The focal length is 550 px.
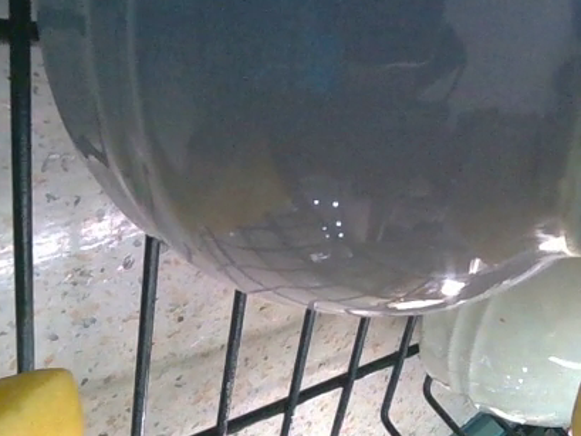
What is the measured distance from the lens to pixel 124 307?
0.498 ft

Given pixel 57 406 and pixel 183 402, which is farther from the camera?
pixel 183 402

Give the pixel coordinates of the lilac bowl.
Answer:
(345, 73)

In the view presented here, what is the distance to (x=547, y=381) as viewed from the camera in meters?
0.183

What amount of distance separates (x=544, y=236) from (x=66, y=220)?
105 mm

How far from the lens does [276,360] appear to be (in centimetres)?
20.0

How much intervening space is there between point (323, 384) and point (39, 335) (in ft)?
0.388

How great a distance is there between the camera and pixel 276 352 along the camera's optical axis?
19.8cm

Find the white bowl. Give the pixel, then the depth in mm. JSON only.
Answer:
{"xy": [573, 330], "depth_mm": 176}

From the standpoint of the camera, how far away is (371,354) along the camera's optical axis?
23.7 cm

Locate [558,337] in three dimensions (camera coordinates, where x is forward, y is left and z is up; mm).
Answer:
(178, -88, -39)

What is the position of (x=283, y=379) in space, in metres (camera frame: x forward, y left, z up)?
(0.207, 0.002, -0.060)

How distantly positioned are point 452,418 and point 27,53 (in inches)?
11.58

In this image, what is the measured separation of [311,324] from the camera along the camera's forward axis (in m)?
0.199

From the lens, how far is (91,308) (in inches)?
5.75

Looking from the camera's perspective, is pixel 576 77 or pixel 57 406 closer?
pixel 576 77

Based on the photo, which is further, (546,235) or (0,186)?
(0,186)

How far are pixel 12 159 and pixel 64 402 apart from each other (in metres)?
0.055

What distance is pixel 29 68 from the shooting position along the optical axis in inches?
4.43
